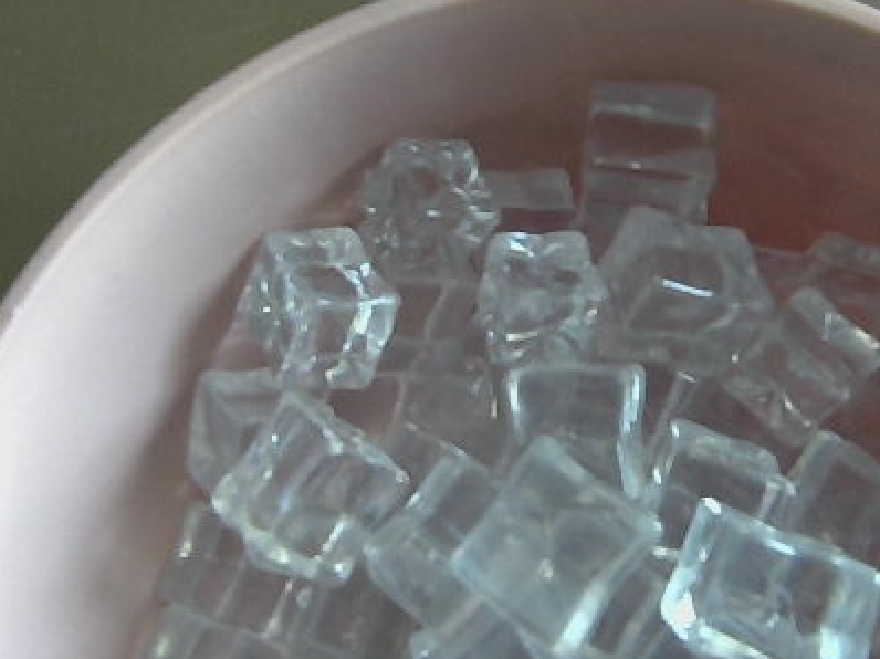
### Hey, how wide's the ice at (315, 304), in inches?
About 1.2 in

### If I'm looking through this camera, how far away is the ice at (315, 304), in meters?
About 0.186 m

